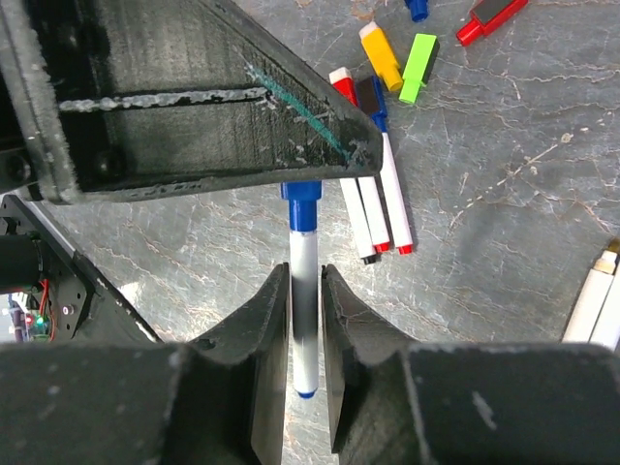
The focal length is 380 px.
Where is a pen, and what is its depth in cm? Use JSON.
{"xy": [595, 290], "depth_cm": 17.2}
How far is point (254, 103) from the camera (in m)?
0.096
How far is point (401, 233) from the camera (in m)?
0.214
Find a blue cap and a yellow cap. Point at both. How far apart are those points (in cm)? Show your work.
Blue cap: pixel (302, 194), depth: about 11.3 cm
Yellow cap: pixel (375, 44), depth: about 21.5 cm
Gap in the image plane: about 10.4 cm
Depth gap = 21.5 - 11.3 = 10.2 cm
Total distance = sqrt(gap in the image plane^2 + depth gap^2) = sqrt(10.4^2 + 10.2^2) = 14.6 cm
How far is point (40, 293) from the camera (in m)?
0.404
